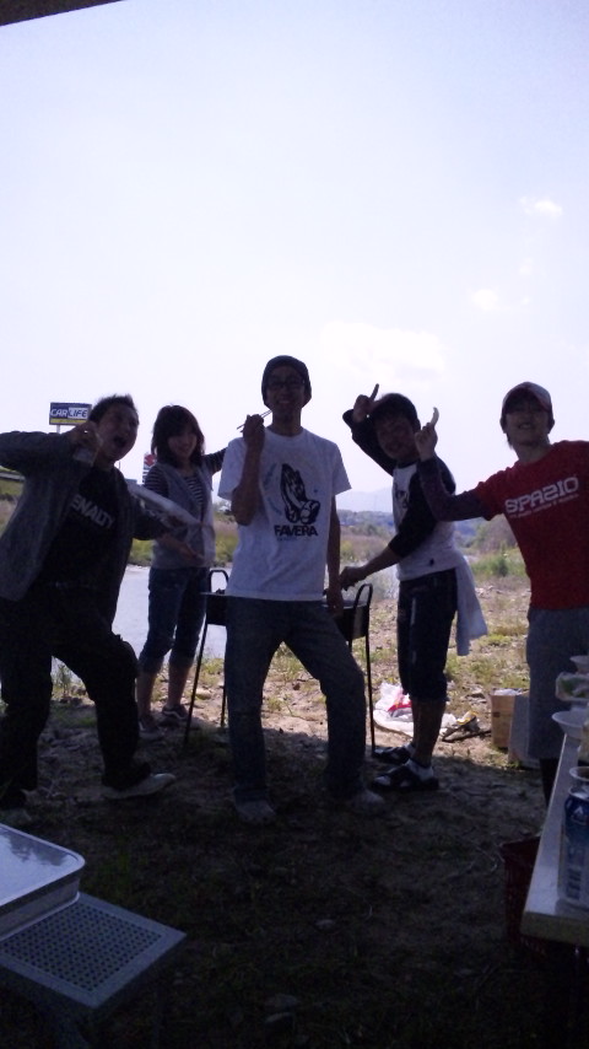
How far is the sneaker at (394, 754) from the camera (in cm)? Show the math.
Opposite edges: (372, 756), (413, 751)
Physical span across the view ≈ 18.9 cm
Apparent span = √((413 - 372)² + (756 - 751)²) = 41 px
Focal length ≈ 780 px
Distance from the camera = focal length × physical span / apparent span = 780 × 18.9 / 41 = 359.6 cm
